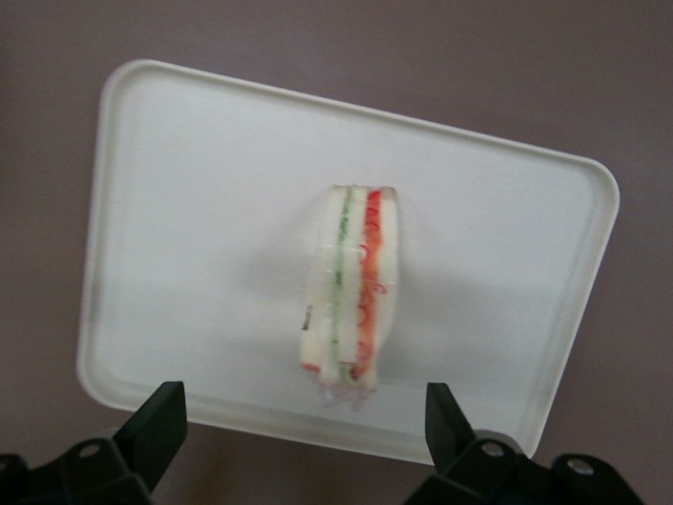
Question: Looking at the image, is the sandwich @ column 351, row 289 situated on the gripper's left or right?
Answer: right

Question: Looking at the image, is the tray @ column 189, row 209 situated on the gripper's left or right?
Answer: left

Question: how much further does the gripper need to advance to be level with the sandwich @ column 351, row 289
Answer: 9.4 cm

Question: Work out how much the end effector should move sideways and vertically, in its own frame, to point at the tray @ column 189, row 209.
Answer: 9.9 cm to the left, then 6.4 cm up

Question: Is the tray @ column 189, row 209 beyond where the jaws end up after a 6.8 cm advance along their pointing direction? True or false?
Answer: true

